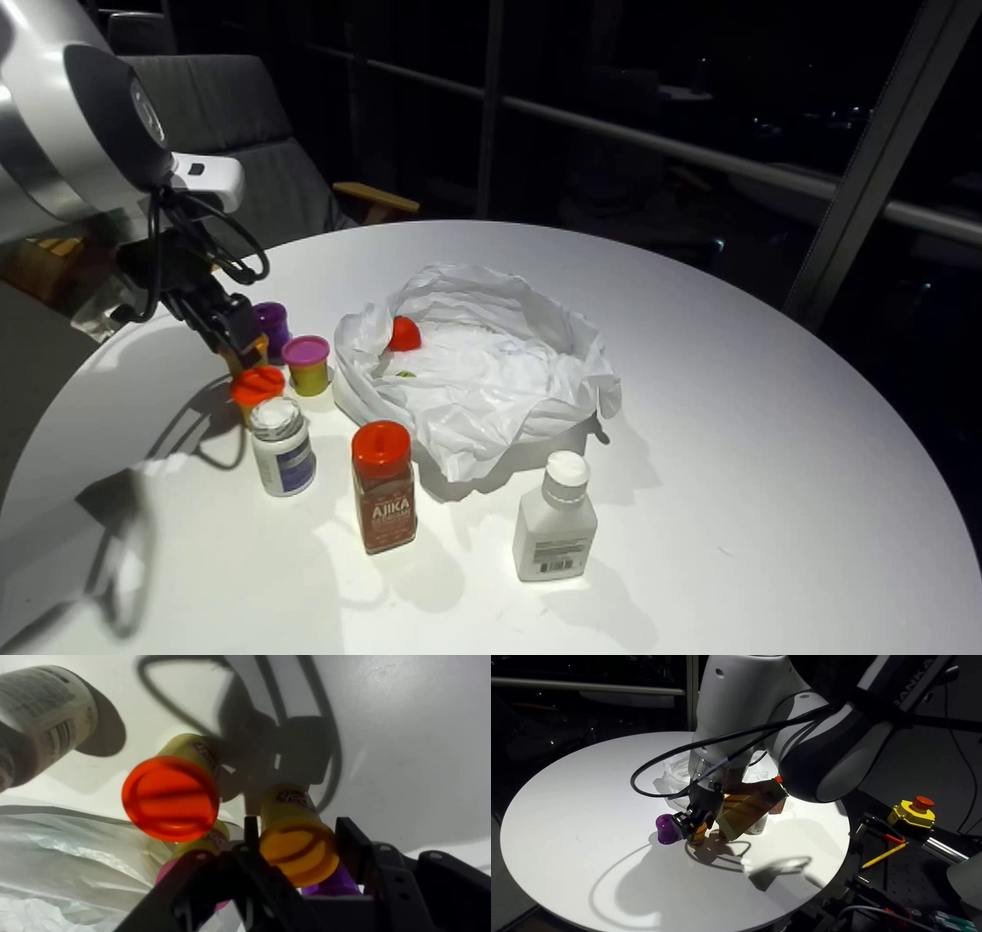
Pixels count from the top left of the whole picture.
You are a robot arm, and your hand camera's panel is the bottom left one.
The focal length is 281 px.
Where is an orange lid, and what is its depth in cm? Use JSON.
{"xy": [299, 855], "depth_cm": 16.3}
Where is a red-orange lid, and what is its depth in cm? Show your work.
Location: (170, 797)
Opposite edges: (127, 776), (215, 820)
Size in pixels = sqrt((215 - 127)^2 + (820 - 776)^2) = 98 px
Real size: about 5.0 cm
Depth = focal length * real size / size in pixels = 281 * 5.0 / 98 = 14.3 cm
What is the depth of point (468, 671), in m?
0.160
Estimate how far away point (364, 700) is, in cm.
17.0
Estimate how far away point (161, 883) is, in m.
0.100
